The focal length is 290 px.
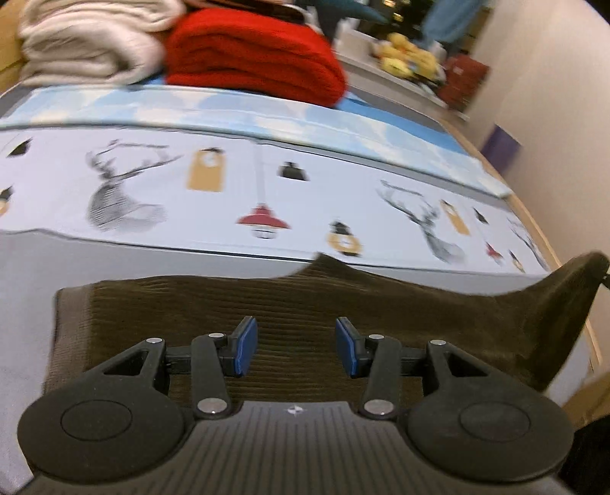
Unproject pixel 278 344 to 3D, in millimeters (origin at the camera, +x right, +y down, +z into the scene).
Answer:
(-21, 95, 288)

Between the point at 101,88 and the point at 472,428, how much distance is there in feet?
3.082

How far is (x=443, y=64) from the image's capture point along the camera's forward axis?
53.16 inches

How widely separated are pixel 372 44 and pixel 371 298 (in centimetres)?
208.3

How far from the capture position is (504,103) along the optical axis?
121.3cm

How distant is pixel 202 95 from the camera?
0.671 meters

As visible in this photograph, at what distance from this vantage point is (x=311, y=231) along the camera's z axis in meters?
0.453

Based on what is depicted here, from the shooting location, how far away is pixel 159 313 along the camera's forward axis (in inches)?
9.51

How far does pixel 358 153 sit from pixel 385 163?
0.088 meters

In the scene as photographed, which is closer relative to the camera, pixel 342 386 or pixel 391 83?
pixel 342 386

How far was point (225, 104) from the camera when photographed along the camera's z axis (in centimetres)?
65.7

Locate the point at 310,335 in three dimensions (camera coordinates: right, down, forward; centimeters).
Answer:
(1.4, 8.9, 30.2)

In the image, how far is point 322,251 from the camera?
0.433 m

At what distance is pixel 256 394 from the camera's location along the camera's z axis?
24.9cm

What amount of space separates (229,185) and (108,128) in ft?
1.070

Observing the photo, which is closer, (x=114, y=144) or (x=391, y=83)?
(x=114, y=144)

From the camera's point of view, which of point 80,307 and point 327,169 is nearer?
point 80,307

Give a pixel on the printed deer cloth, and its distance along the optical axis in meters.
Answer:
(267, 179), 0.504 meters
